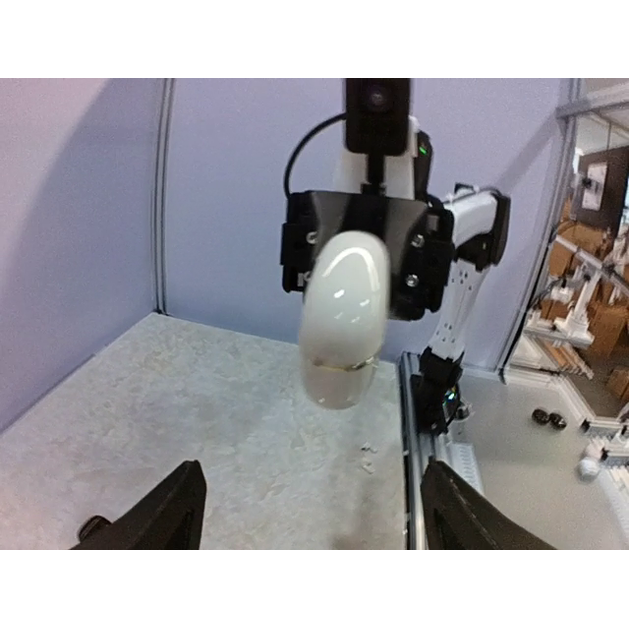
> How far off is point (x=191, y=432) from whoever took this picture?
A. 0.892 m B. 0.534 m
B. 0.534 m
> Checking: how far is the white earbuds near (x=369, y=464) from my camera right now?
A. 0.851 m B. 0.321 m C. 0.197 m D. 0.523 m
D. 0.523 m
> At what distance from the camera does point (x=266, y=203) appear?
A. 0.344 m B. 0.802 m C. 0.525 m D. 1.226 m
B. 0.802 m
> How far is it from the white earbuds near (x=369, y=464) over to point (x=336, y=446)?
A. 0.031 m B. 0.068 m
B. 0.068 m
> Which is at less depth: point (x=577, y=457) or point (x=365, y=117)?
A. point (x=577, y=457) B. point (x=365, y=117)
B. point (x=365, y=117)
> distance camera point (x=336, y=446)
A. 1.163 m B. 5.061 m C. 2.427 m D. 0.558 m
D. 0.558 m
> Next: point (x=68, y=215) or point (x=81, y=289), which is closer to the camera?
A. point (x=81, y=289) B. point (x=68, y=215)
B. point (x=68, y=215)
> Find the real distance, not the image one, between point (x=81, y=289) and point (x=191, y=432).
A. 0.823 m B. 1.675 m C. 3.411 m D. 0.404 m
D. 0.404 m
